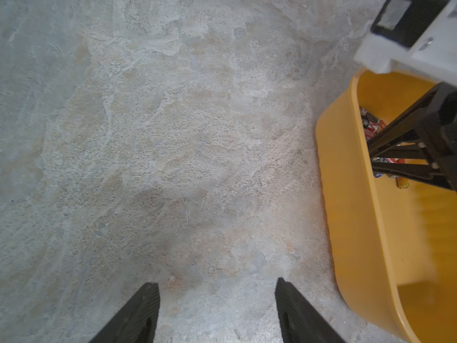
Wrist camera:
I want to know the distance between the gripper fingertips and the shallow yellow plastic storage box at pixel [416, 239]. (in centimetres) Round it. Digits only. 27
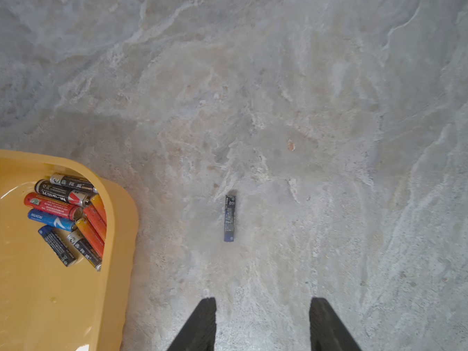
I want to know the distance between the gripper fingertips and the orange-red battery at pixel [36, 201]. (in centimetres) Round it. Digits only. 26
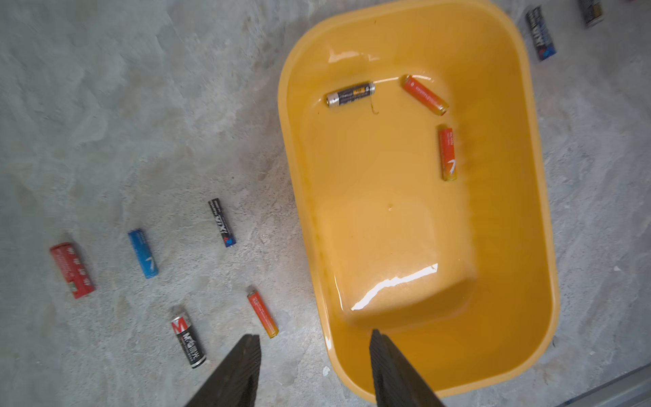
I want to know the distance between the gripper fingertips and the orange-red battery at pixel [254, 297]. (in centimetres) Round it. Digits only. 12
